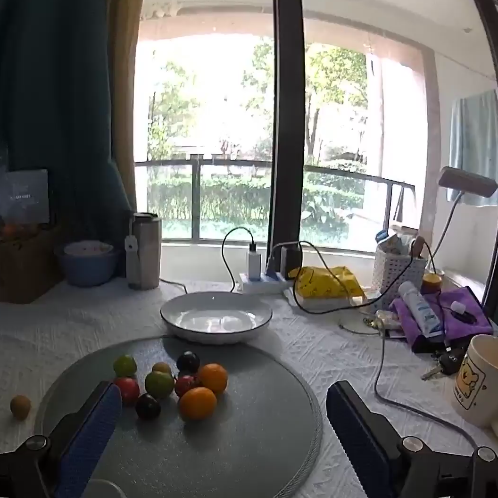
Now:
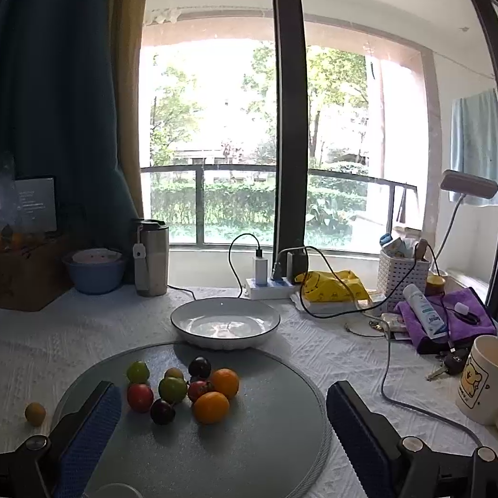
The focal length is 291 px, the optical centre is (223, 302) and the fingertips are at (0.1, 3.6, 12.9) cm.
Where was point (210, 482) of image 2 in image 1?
[195, 480]
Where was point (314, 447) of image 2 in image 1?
[304, 446]
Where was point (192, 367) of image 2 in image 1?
[180, 361]
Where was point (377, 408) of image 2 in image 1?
[373, 407]
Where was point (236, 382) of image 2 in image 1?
[224, 378]
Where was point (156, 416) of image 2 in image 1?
[141, 411]
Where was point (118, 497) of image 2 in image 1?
[100, 494]
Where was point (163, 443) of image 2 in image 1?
[148, 439]
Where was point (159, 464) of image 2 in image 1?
[142, 460]
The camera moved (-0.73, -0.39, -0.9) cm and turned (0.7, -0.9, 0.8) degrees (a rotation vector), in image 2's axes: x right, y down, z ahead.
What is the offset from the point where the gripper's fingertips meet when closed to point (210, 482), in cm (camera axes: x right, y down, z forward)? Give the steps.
Same point in image 1: (195, 480)
Lens distortion: too large to triangulate
Depth ≈ 21.8 cm
Right of the camera ≈ -1.1 cm
Down from the camera ≈ 15.6 cm
From the fingertips = (right, down, depth) − fingertips = (-1.1, 15.6, 21.8) − (0.1, 3.6, 12.9) = (-1.2, 12.0, 8.9) cm
If I closed now, would that point be between the fingertips? no
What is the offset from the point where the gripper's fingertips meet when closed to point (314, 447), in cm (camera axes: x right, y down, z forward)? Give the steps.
Same point in image 1: (304, 446)
Lens distortion: too large to triangulate
Depth ≈ 25.0 cm
Right of the camera ≈ 8.9 cm
Down from the camera ≈ 14.2 cm
From the fingertips = (right, down, depth) − fingertips = (8.9, 14.2, 25.0) − (0.1, 3.6, 12.9) = (8.8, 10.6, 12.1) cm
If I closed now, would that point be between the fingertips? no
